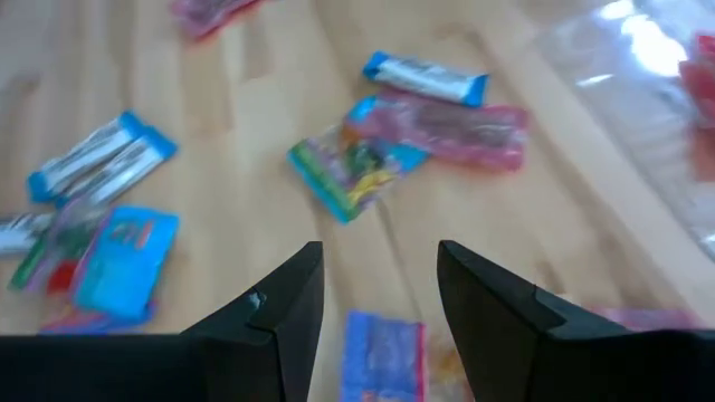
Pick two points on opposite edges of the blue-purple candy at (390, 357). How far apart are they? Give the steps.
Physical size ≈ 4.4 cm
Edge pixels: (343, 356), (425, 358)
Size in pixels = √((425 - 343)² + (358 - 356)²) = 82 px
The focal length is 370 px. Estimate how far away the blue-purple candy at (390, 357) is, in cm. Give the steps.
Depth = focal length × physical size / size in pixels = 370 × 4.4 / 82 = 19.9 cm
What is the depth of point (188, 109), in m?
0.306
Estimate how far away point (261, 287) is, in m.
0.073
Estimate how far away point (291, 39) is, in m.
0.332
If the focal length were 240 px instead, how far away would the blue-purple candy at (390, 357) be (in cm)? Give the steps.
Depth = focal length × physical size / size in pixels = 240 × 4.4 / 82 = 12.9 cm
